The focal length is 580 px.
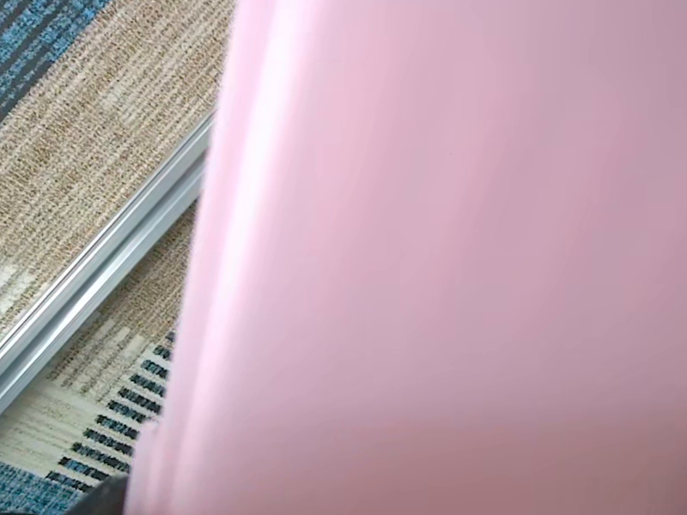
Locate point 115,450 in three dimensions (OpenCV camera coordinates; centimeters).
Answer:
(-19.5, 15.4, 56.3)

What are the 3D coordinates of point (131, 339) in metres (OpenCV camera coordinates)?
(-0.172, 0.060, 0.524)

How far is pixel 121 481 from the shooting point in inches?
4.05

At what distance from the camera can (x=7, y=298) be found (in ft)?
1.561

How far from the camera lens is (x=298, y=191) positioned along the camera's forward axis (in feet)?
0.206

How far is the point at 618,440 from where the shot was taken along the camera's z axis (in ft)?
0.267

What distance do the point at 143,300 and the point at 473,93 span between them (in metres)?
0.493

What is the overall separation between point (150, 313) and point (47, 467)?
0.151 meters

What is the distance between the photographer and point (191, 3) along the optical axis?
0.424 m

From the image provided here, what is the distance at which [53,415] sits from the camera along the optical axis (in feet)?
1.741

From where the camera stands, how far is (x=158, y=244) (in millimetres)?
493

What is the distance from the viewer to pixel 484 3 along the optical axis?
0.161ft

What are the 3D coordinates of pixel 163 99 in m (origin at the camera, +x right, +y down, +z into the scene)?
(-0.132, -0.112, 0.447)

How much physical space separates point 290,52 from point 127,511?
75 mm

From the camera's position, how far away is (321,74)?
0.055m

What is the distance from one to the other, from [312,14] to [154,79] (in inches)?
16.59
